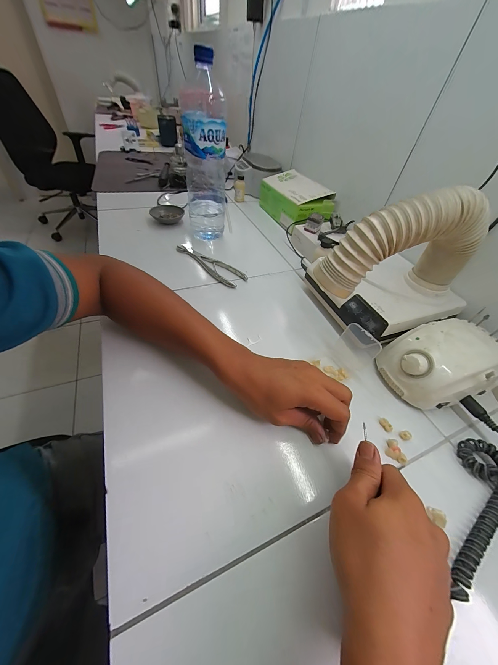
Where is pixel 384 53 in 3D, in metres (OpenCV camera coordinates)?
(0.309, -0.633, 0.538)

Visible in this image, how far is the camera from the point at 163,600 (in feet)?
0.647

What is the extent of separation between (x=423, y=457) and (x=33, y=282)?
48.2 centimetres

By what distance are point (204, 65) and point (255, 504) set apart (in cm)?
65.5

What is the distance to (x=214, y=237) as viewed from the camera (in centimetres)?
61.9

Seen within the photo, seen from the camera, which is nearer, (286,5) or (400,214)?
(400,214)

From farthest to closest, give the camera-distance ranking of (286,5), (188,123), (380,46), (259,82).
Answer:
(259,82)
(286,5)
(380,46)
(188,123)

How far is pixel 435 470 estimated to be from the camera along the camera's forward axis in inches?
11.28

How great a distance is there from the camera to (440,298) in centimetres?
39.4

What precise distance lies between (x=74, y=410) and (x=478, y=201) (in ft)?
4.803

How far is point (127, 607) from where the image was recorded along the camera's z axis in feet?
0.632

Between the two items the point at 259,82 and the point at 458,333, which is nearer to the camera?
the point at 458,333

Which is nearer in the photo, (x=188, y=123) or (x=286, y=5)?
(x=188, y=123)

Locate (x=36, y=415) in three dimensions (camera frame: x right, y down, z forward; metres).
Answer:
(-0.944, 0.369, 1.051)

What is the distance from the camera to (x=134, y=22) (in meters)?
1.615

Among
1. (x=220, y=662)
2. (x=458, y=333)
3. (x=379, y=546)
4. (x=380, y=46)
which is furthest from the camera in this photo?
(x=380, y=46)

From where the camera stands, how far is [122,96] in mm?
1789

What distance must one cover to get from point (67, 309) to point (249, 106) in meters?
1.088

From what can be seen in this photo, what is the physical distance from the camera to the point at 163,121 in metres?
1.130

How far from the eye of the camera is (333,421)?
0.271 metres

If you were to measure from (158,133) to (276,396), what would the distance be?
1.502m

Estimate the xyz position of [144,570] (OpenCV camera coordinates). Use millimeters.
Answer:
(-92, 209, 209)

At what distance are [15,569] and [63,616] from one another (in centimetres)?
19.7
